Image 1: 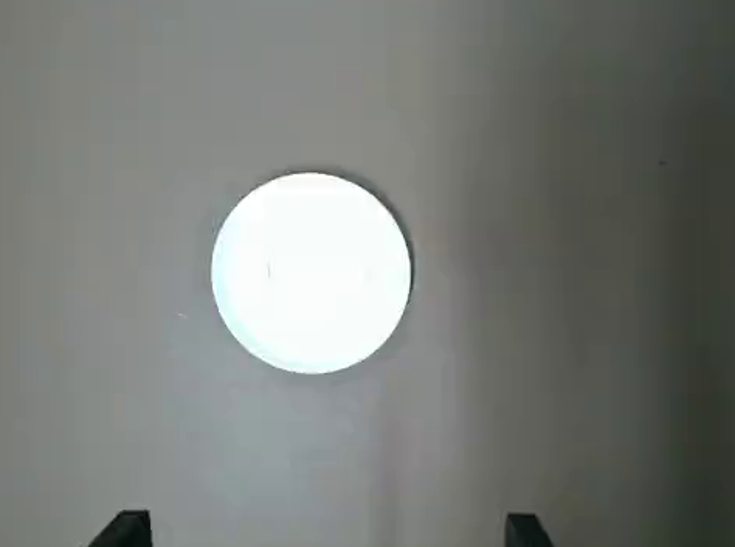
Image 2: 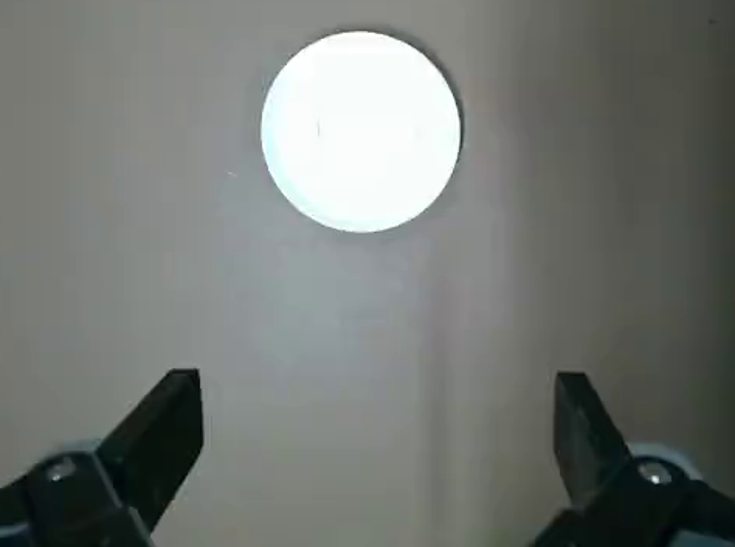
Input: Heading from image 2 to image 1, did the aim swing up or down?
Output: Up
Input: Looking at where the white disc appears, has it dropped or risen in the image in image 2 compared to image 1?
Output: Risen
